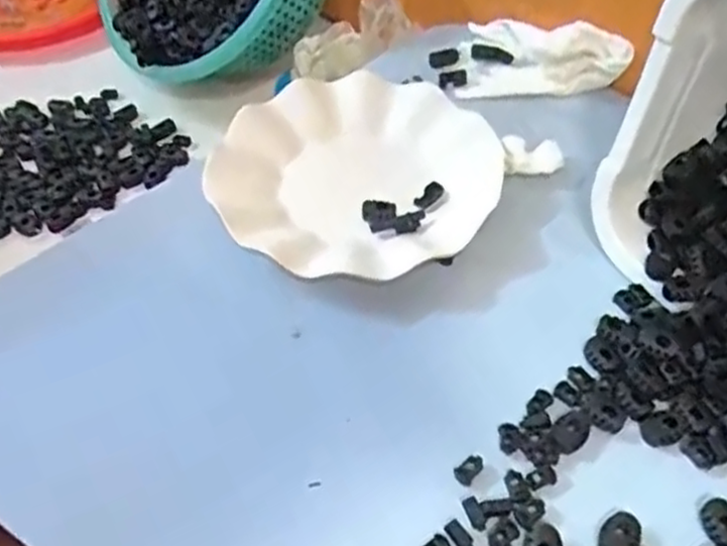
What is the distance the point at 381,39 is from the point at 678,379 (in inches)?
14.77

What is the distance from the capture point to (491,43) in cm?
58.5

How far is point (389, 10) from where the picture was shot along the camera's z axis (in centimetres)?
60.4

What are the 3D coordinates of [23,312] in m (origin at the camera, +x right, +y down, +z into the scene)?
(-0.202, 0.023, 0.448)

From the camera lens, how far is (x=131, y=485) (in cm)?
45.2

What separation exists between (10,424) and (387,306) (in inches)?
9.05

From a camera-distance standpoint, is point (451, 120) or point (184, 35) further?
point (184, 35)

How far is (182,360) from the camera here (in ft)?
1.52

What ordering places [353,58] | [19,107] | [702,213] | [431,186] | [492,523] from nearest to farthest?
1. [492,523]
2. [702,213]
3. [431,186]
4. [353,58]
5. [19,107]

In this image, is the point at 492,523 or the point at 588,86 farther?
the point at 588,86

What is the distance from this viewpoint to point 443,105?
0.52 metres

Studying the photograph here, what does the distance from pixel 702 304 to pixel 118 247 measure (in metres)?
0.35

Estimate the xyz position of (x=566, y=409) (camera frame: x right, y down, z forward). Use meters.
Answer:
(0.106, 0.071, 0.385)

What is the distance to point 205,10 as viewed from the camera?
68.6 cm

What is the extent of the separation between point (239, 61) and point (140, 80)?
11.2 cm

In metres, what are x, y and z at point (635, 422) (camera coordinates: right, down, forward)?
(0.140, 0.077, 0.379)

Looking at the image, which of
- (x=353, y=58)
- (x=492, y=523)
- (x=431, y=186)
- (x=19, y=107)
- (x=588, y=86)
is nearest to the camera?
(x=492, y=523)

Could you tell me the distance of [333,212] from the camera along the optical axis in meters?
0.49

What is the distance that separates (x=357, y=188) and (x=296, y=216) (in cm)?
4.5

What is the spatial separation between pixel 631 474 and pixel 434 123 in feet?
0.87

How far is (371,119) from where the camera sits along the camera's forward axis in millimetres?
527

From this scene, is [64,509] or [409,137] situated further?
[409,137]

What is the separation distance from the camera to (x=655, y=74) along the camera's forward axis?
14.99 inches
